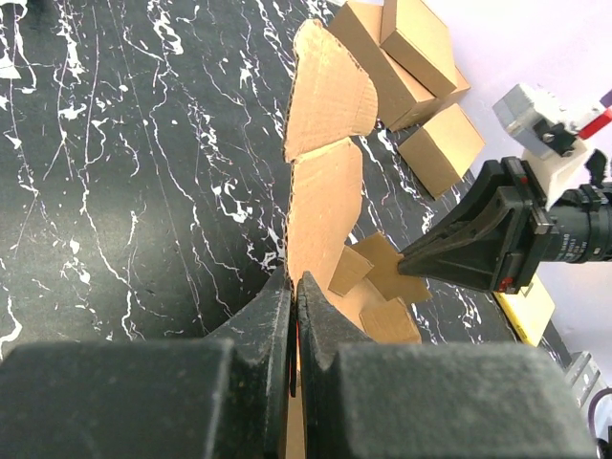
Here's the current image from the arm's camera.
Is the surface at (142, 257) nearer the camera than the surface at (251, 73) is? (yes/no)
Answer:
Yes
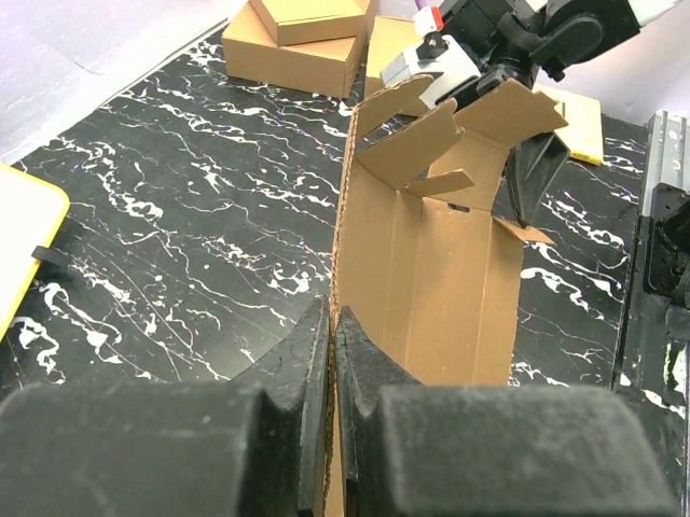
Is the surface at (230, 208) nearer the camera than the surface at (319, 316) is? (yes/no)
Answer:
No
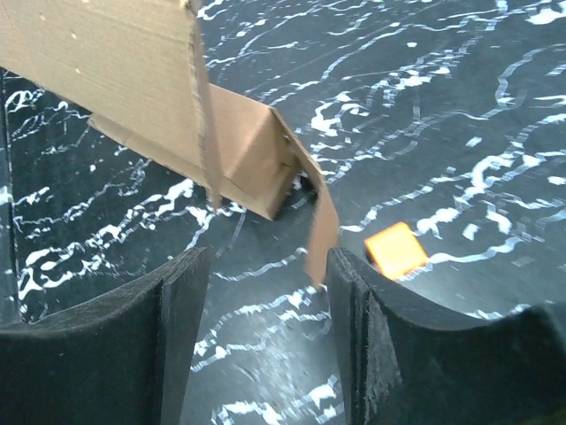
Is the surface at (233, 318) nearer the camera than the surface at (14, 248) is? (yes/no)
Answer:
Yes
